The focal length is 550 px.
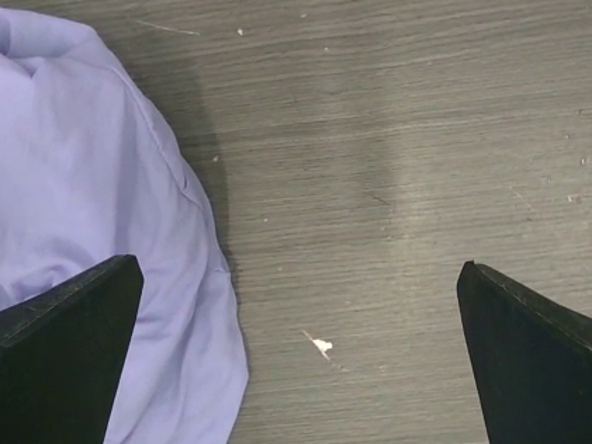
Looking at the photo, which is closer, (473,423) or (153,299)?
(153,299)

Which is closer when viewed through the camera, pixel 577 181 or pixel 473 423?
pixel 577 181

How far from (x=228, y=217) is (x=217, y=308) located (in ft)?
0.173

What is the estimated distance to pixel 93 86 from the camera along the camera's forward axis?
0.246 m

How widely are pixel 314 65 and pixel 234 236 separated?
0.109m

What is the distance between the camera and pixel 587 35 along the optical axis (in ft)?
0.972

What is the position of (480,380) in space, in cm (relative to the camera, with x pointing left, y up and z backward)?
(-4.4, -3.8, -13.2)

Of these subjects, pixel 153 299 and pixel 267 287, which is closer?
pixel 153 299

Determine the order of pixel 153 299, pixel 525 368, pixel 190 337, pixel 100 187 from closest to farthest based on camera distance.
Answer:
pixel 525 368 < pixel 100 187 < pixel 153 299 < pixel 190 337

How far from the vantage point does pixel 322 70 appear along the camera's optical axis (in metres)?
0.308

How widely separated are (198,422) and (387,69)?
9.12 inches

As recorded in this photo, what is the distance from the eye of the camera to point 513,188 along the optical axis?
0.311 m

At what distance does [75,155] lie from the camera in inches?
9.88

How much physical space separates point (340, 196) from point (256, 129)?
61 millimetres

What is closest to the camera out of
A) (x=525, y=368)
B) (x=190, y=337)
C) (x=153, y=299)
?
(x=525, y=368)

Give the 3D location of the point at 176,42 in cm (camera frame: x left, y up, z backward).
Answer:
(6.8, 10.2, -31.0)

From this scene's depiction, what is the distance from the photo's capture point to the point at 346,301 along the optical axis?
0.327 meters

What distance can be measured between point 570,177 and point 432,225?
82mm

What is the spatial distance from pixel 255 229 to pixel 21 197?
4.90 inches

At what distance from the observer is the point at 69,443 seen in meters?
0.108

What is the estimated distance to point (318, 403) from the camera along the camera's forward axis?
337mm

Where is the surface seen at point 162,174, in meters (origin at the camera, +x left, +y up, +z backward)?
(0.066, 0.023, -0.274)

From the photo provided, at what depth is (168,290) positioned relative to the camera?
294 mm
